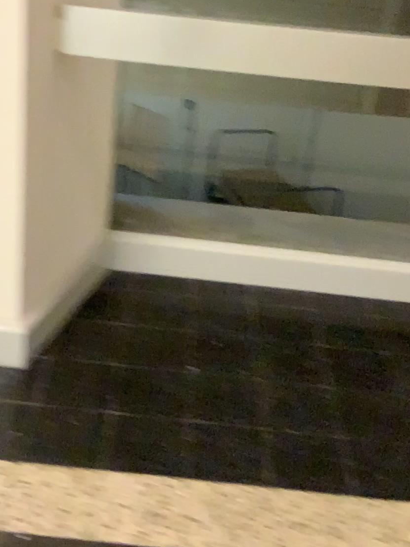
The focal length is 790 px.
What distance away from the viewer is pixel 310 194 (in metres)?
2.90

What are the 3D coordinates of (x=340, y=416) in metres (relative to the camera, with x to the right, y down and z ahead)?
(0.36, 0.38, 2.17)

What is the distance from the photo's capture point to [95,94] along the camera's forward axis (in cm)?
219

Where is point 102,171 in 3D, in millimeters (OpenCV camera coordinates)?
(-318, -315, 2421)

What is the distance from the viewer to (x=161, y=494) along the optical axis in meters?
1.85

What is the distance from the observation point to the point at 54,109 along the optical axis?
2.04m

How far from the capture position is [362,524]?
6.07 ft

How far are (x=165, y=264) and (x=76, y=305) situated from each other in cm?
36

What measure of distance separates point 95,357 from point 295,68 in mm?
981

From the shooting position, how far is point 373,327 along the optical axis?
101 inches

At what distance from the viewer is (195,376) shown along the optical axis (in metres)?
2.25

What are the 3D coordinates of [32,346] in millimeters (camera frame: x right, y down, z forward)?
(-483, 203, 2204)

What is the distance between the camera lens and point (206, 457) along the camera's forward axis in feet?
6.48

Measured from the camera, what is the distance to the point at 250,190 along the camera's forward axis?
286 cm
